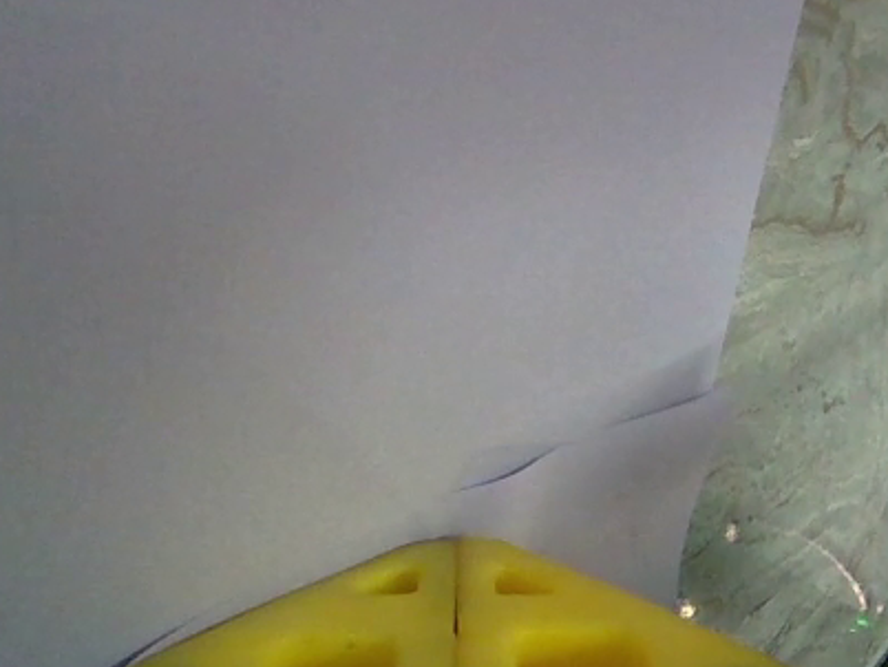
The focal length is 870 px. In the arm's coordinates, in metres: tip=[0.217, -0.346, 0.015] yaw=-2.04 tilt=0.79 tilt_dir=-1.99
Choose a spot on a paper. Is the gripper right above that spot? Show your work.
Paper: at (290, 98)
Spot straight below the gripper: (439, 582)
Gap right in the image ≈ -0.015 m
Gap up in the image ≈ 0.056 m
Image right, in the arm's axes = (cos(yaw), sin(yaw)) = (cos(-2.04), sin(-2.04)) = (-0.452, -0.892)
Image up, in the arm's axes = (-sin(yaw), cos(yaw)) = (0.892, -0.452)
Move = gap right * image right + gap up * image up = -0.015 * (-0.452, -0.892) + 0.056 * (0.892, -0.452) = (0.057, -0.012) m
Target = tip + move = (0.217, -0.346) + (0.057, -0.012) = (0.274, -0.358) m
Length of the move = sqrt(0.057^2 + (-0.012)^2) = 0.058 m
Lined up (within 0.02 m)? 0.058 >= 0.02, so no
